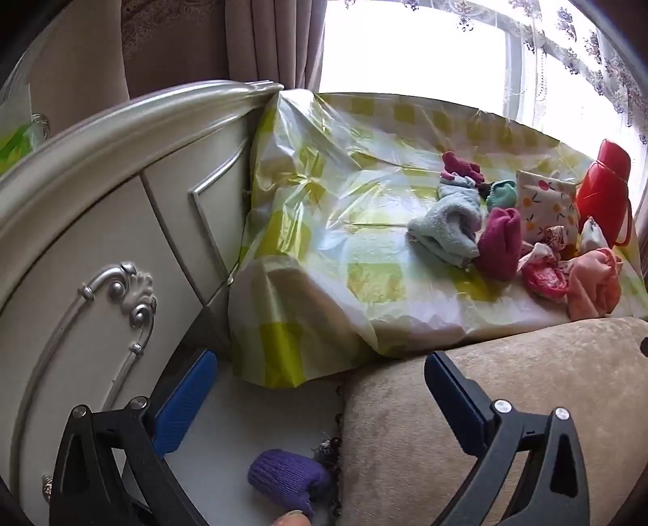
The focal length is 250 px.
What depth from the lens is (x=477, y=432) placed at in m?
0.058

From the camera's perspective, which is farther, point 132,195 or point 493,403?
point 132,195

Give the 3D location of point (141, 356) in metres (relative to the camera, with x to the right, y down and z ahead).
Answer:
(-0.140, 0.061, 0.153)

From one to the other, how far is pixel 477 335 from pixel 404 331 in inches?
2.80

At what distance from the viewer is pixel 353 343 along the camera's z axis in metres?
0.201

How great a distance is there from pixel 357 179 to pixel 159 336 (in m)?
0.396

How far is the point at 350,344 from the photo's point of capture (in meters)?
0.201

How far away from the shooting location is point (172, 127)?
0.140m

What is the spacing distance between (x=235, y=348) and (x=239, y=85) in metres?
0.289

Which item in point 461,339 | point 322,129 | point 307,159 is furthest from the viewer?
point 322,129

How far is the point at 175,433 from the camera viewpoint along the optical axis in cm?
6.5

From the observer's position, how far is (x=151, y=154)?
132 millimetres

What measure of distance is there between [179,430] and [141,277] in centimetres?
12.8

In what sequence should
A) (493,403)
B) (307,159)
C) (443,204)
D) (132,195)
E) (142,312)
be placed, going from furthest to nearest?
1. (307,159)
2. (443,204)
3. (142,312)
4. (132,195)
5. (493,403)

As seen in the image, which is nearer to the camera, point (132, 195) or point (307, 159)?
point (132, 195)

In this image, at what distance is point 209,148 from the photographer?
7.96 inches

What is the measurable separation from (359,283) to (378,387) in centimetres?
10.0

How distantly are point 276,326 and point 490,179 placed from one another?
1.926ft

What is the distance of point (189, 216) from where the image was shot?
192 mm

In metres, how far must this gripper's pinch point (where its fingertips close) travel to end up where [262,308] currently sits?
0.073

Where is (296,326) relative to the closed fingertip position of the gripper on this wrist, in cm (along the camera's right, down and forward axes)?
(-1.8, 0.2, 6.2)

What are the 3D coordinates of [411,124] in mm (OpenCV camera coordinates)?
(238, -402, 521)

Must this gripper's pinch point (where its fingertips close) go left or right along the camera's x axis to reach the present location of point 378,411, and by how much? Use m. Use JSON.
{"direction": "right", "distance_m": 0.044}

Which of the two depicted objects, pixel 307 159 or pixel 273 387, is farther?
pixel 307 159

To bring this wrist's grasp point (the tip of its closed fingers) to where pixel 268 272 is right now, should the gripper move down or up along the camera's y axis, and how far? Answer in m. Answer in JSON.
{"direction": "up", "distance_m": 0.040}

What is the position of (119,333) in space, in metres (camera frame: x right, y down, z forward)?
(-0.141, 0.038, 0.132)

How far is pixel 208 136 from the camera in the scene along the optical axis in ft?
0.647
